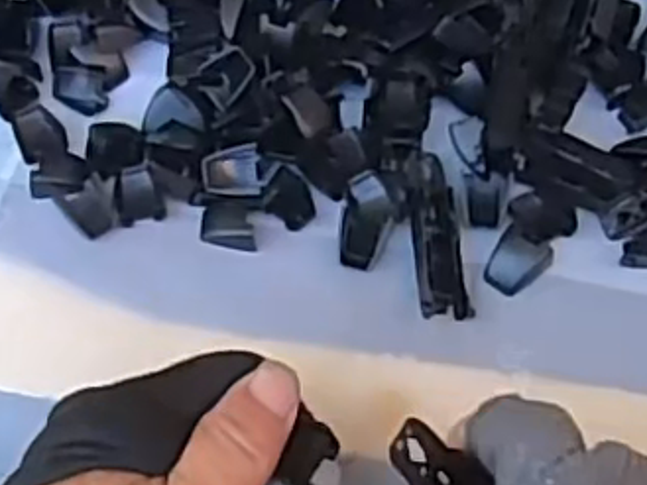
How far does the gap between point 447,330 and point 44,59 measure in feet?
0.639

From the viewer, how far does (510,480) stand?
28.5 cm

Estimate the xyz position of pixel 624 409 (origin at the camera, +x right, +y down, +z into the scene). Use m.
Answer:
(0.102, 0.056, 0.388)

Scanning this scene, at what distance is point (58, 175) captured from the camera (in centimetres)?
41.7

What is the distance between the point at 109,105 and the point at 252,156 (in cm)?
7.0

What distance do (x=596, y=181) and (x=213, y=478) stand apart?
197 millimetres

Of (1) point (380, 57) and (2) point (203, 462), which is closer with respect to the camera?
(2) point (203, 462)

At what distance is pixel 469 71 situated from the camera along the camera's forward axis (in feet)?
1.408

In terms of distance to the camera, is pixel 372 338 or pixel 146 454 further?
pixel 372 338

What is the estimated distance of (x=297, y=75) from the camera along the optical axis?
42.9 centimetres

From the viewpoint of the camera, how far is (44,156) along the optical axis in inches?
16.49

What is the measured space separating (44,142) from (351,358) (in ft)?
0.475

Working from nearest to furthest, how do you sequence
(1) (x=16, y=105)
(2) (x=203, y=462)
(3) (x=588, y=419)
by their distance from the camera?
1. (2) (x=203, y=462)
2. (3) (x=588, y=419)
3. (1) (x=16, y=105)

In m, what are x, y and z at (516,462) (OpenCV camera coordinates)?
(0.048, 0.055, 0.285)

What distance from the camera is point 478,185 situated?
1.380 feet

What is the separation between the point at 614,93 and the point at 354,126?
106mm

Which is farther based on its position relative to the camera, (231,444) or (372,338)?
(372,338)

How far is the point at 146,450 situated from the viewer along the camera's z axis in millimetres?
289

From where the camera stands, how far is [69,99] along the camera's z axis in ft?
1.426

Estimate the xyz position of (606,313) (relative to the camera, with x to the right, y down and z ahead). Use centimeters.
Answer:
(10.0, 2.5, 40.3)

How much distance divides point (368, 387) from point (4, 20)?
0.210 meters

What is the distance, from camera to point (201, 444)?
0.292 metres

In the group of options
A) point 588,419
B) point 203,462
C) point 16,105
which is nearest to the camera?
point 203,462
